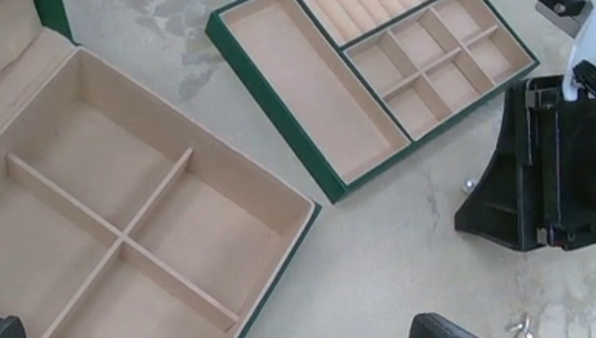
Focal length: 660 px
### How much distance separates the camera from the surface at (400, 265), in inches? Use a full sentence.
The depth of the surface at (400, 265) is 17.8 inches.

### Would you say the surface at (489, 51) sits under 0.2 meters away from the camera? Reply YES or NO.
NO

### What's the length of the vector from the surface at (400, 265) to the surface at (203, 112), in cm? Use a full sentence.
A string stretched from the surface at (400, 265) to the surface at (203, 112) would measure 16.9 centimeters.

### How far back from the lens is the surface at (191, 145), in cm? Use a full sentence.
The surface at (191, 145) lies at roughly 39.6 centimeters from the camera.

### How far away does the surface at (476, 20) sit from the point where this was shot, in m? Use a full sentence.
The surface at (476, 20) has a depth from the camera of 0.560 meters.

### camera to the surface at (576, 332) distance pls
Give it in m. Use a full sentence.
From the lens, the surface at (576, 332) is about 0.475 meters away.

